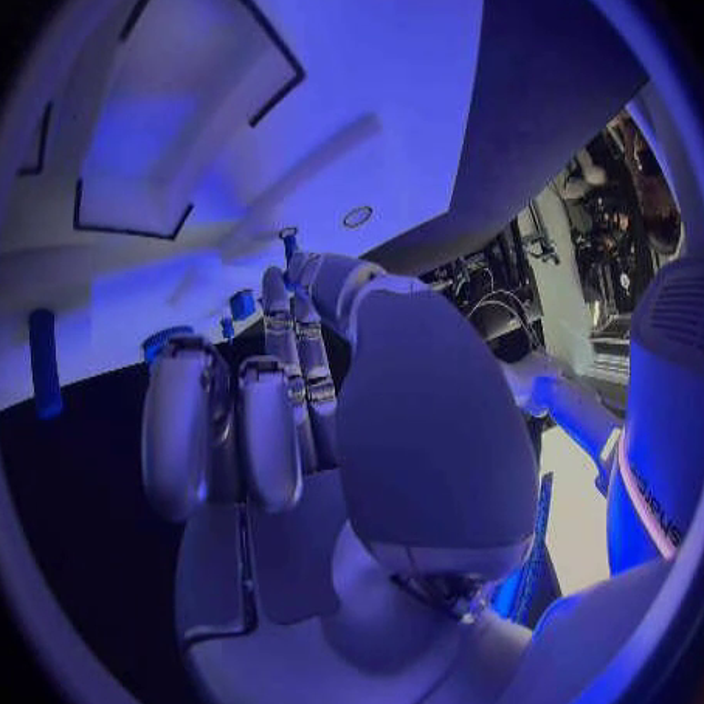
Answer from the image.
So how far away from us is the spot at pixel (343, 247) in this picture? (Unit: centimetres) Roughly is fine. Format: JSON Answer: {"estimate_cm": 19}
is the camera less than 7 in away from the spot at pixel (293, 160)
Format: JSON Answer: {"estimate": true}
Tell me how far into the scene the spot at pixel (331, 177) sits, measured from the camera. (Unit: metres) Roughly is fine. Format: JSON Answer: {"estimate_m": 0.09}
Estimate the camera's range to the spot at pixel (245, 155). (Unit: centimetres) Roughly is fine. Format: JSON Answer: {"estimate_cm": 6}
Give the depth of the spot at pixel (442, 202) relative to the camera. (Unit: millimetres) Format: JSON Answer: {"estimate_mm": 180}
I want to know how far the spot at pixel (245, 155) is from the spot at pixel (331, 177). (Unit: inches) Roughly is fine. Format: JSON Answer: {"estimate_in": 2}
